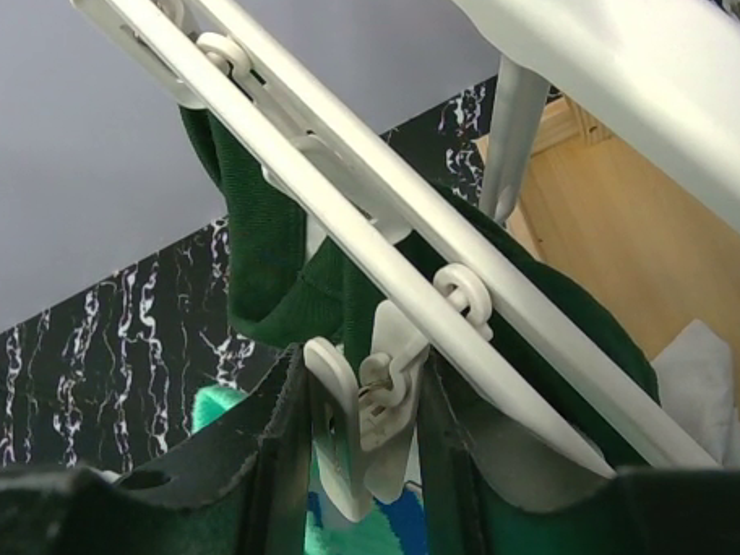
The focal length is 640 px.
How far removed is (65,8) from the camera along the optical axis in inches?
22.11

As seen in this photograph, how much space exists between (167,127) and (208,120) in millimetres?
554

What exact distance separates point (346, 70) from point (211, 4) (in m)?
0.58

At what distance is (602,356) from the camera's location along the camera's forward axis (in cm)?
11.4

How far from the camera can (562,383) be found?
0.12m

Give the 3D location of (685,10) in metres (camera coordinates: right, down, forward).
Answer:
(0.054, -0.046, 0.108)

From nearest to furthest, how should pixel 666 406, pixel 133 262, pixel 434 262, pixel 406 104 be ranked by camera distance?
pixel 434 262 < pixel 666 406 < pixel 406 104 < pixel 133 262

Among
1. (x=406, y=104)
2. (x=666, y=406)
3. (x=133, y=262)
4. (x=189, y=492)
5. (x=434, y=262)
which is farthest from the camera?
(x=133, y=262)

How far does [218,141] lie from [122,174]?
24.27 inches

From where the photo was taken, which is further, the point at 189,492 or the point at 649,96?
the point at 649,96

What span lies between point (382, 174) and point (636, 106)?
0.153 ft

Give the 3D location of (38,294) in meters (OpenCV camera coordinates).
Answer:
(-0.481, 0.025, 0.917)

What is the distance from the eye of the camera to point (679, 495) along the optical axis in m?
0.03

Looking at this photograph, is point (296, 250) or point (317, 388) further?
point (296, 250)

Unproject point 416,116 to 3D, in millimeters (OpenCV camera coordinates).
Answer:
(56, -195, 766)

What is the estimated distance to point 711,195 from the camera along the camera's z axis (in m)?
0.11

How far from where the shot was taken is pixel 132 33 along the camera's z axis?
140 millimetres

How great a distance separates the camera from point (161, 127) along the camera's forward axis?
2.302ft

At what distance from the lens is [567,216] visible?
609mm

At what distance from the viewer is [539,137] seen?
0.63 meters

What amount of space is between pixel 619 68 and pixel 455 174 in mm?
603

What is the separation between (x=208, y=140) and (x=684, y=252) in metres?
0.48

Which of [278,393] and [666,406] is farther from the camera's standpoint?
[666,406]
